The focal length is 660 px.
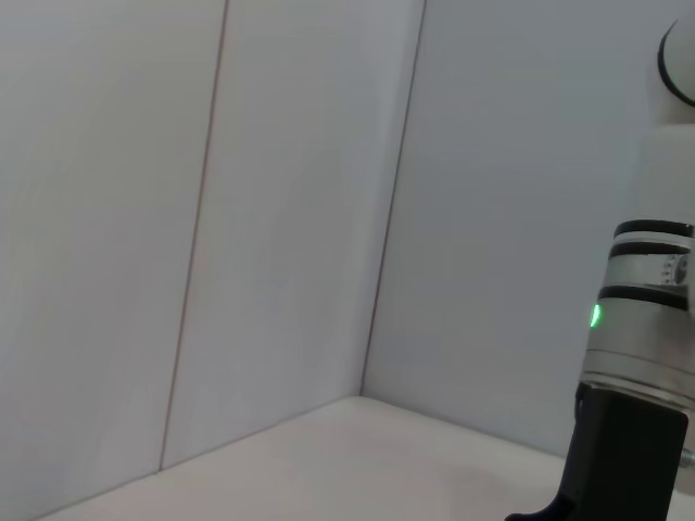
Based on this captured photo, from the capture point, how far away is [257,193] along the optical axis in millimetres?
610

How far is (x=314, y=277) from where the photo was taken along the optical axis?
733 millimetres

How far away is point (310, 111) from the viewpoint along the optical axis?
0.66 metres

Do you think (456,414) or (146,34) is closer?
(146,34)

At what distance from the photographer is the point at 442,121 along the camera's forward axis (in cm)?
84.9

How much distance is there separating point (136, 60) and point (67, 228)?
124 mm

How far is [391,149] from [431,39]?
151 mm

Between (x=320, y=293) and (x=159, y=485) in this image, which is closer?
(x=159, y=485)

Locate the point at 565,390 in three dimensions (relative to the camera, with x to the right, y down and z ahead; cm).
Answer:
(26.5, 15.0, 78.4)

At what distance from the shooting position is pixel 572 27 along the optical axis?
2.555ft

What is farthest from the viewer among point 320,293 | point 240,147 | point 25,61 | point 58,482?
point 320,293

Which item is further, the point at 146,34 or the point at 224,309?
the point at 224,309

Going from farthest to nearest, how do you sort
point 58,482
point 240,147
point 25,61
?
point 240,147, point 58,482, point 25,61

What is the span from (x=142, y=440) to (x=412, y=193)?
0.48m

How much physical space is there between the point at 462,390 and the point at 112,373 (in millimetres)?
482

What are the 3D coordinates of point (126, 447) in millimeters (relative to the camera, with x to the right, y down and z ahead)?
(-166, 144, 520)

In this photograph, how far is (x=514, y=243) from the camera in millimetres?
810

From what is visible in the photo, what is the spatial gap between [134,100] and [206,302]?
0.19 metres

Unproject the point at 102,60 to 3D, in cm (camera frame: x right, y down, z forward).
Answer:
(-15.3, -13.1, 43.0)

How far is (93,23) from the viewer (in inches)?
16.47

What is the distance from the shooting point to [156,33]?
466 mm

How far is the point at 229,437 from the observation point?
64.4 cm

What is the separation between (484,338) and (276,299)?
0.30 meters
